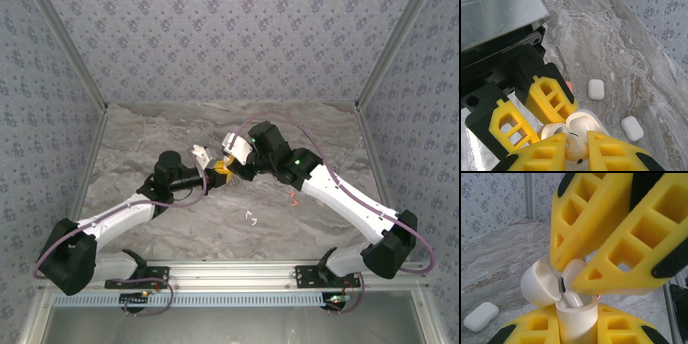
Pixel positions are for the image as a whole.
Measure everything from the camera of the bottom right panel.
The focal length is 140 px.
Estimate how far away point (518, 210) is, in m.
0.74
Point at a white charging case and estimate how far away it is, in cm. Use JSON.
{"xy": [576, 324], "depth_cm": 6.4}
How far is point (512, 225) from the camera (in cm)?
66.7
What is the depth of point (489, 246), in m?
0.51
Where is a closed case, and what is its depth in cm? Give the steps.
Pixel: (480, 316)
Opposite edges: (474, 309), (488, 324)
Span in pixels = √((488 - 474)² + (324 - 309)²) = 21 px
Physical span ≈ 4.2 cm
Distance = focal length · physical span / span in pixels = 140 · 4.2 / 21 = 28.0 cm
